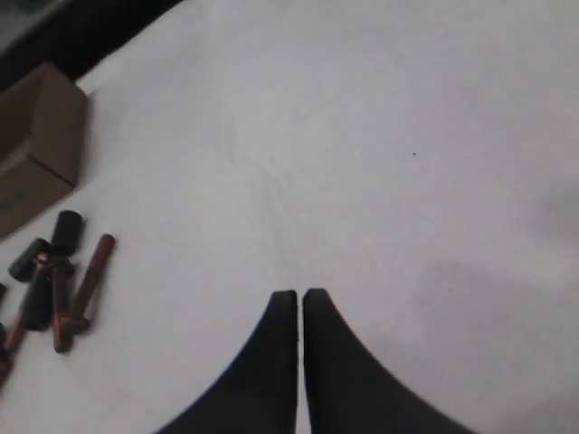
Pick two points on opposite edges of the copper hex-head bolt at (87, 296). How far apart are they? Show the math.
True size ≈ 7.3 cm
Endpoints: (69, 333), (115, 241)
Size in pixels = sqrt((115 - 69)^2 + (333 - 241)^2) = 103 px
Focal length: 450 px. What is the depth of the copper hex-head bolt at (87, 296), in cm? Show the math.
Distance = focal length * true size / size in pixels = 450 * 7.3 / 103 = 31.9 cm
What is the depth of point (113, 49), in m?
0.575
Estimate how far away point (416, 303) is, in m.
0.208
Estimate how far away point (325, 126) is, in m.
0.304
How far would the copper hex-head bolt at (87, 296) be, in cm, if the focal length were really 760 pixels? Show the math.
Distance = focal length * true size / size in pixels = 760 * 7.3 / 103 = 53.9 cm
